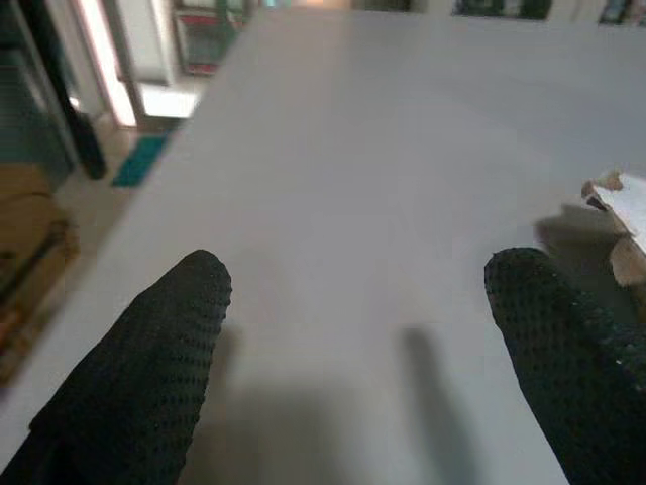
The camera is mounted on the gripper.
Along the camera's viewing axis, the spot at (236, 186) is 26.0 centimetres out.
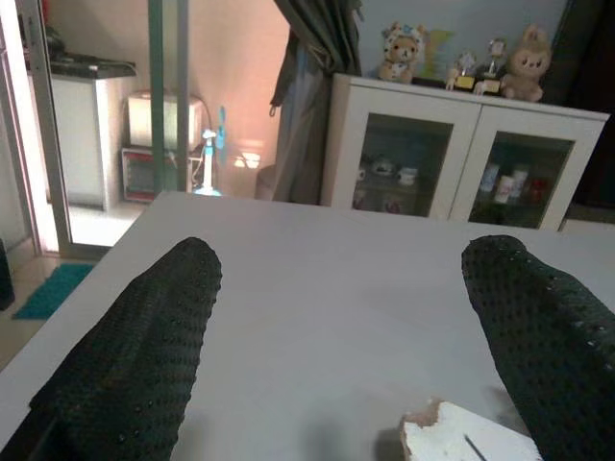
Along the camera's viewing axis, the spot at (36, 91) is 128.6 centimetres out.
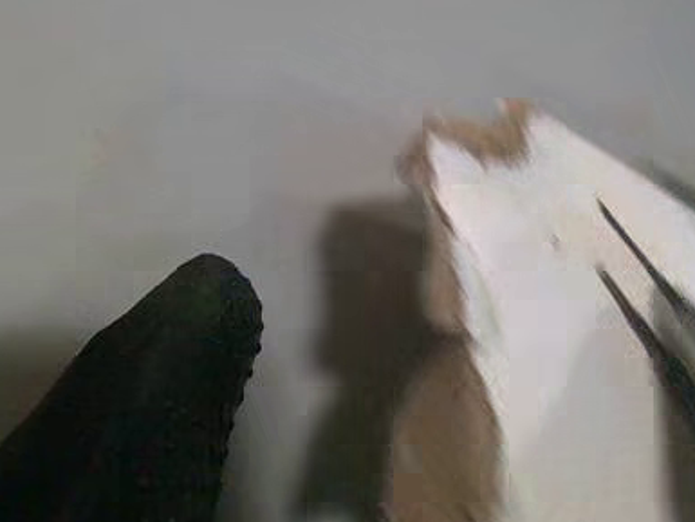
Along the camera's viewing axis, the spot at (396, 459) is 8.8 centimetres out.
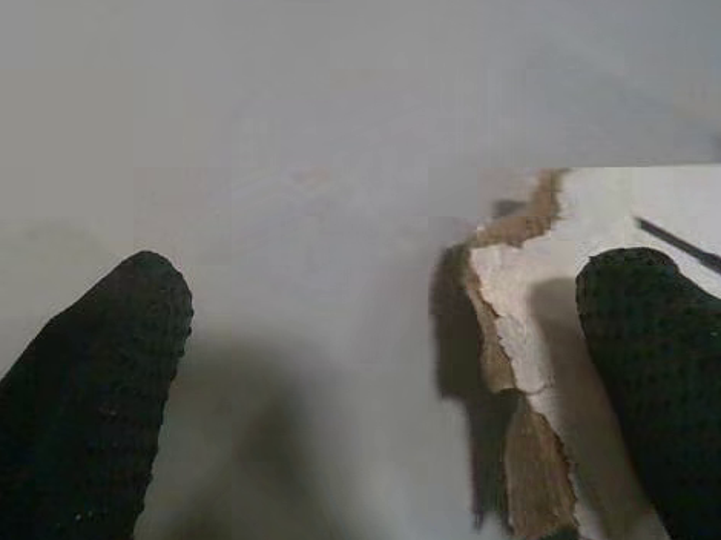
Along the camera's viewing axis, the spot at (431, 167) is 15.8 centimetres out.
